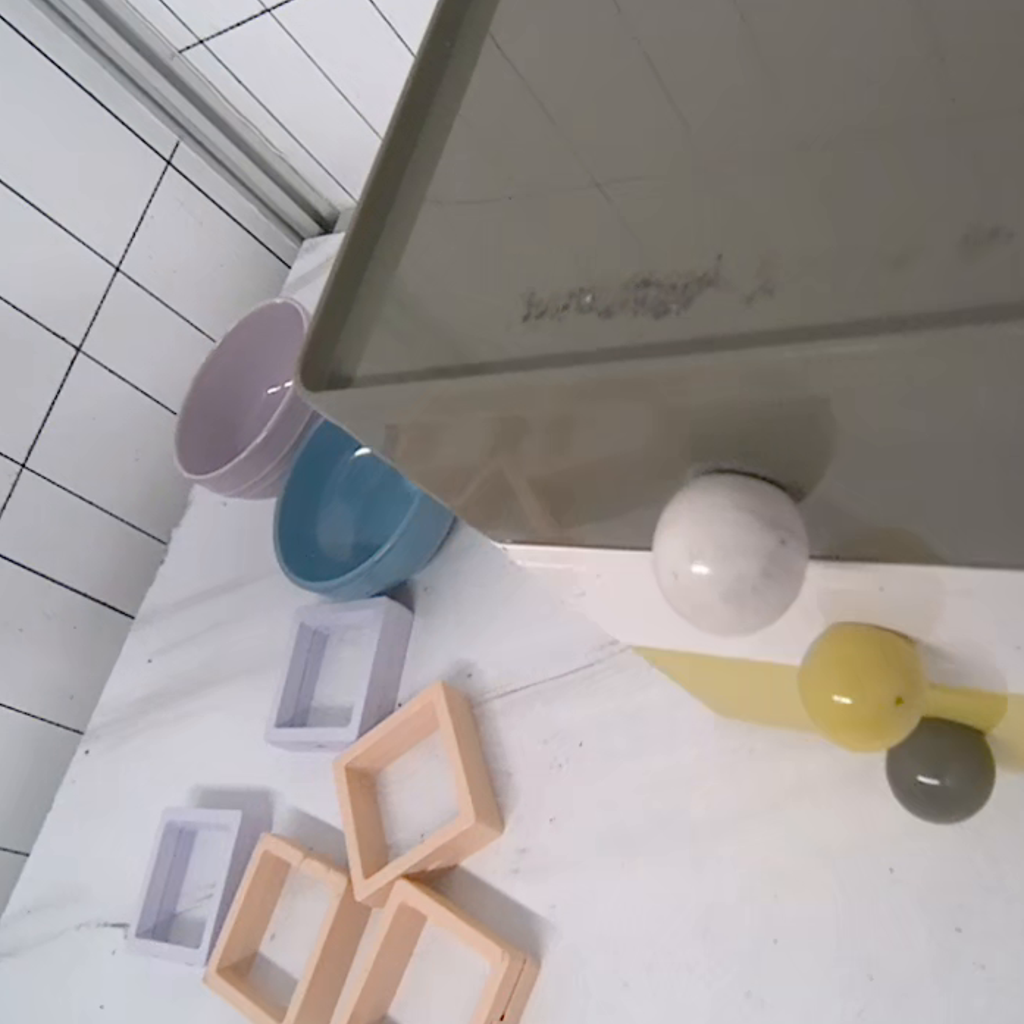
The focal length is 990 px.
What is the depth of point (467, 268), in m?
0.209
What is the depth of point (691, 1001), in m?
0.336
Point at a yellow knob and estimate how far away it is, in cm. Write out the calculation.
Pixel: (858, 682)
Edge pixels: (798, 687), (926, 687)
Size in pixels = 926 - 798 = 128 px
True size ≈ 2.8 cm
Depth = focal length · true size / size in pixels = 990 · 2.8 / 128 = 21.7 cm
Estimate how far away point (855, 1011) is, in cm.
30.5
